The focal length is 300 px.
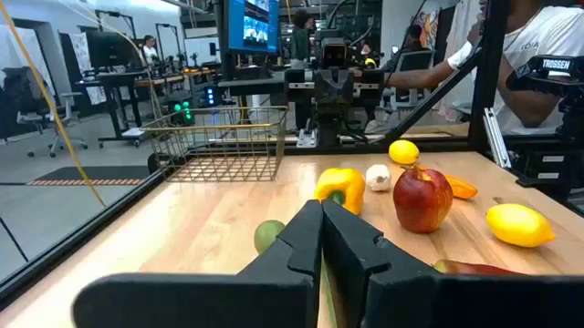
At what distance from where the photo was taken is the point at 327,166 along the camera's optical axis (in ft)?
2.222

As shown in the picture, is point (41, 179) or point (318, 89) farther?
point (41, 179)

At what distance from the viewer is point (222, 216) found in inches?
19.10

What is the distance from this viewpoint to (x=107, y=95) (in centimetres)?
404.0

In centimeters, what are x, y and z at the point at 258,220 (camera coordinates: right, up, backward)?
(-5.7, -8.4, -47.0)

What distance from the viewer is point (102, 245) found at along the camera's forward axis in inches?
16.59

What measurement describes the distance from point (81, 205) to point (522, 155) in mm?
3049

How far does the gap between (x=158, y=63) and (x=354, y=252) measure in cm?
526.4

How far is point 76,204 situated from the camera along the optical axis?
101.38 inches

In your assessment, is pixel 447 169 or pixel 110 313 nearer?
pixel 110 313

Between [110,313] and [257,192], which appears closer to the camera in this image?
[110,313]

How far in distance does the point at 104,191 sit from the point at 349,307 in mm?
3296

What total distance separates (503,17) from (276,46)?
4.640 ft

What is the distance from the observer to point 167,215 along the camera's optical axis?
19.59 inches

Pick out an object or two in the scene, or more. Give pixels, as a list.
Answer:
- person [529,55]

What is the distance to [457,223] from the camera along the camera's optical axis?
1.400 feet

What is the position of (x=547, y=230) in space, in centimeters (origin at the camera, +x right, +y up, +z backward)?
(29.8, -7.5, -34.4)

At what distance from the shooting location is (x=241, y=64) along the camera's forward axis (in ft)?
4.641
